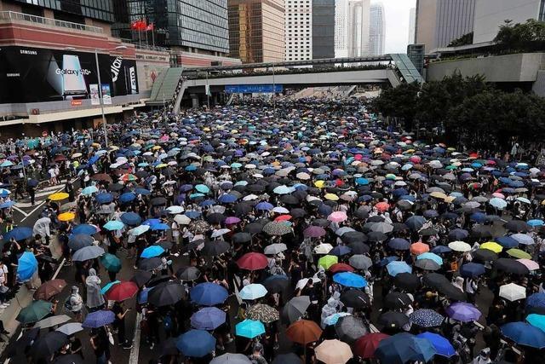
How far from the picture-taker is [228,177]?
19.4m

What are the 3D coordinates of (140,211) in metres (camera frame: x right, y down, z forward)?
(-4.96, 1.12, 15.80)

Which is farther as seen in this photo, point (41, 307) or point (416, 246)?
point (416, 246)

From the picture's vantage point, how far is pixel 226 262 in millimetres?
11344

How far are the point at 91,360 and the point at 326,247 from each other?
19.6ft

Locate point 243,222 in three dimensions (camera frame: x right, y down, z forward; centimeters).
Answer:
(-96, 135, 1410)

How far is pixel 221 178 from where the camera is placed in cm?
1912

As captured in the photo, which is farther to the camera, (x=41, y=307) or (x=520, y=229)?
(x=520, y=229)

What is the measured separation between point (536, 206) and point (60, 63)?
4334 cm

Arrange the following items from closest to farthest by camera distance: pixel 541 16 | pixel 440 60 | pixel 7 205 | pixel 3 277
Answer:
pixel 3 277 < pixel 7 205 < pixel 541 16 < pixel 440 60

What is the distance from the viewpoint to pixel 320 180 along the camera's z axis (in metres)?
18.4

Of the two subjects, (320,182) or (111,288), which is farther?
(320,182)

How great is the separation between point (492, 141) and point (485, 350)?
87.8ft

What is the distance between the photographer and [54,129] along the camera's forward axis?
1681 inches

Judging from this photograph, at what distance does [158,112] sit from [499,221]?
51284 millimetres

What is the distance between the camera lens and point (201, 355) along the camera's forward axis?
22.0ft

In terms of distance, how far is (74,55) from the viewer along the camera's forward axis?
4434 cm

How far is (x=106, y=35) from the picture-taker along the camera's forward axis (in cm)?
5597

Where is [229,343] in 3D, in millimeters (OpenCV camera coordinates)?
(-928, 3490, 9031)

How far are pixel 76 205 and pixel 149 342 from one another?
9460 mm

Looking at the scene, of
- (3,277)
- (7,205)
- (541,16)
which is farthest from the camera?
(541,16)

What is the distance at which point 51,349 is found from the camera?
22.3ft

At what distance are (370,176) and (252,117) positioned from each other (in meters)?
28.8
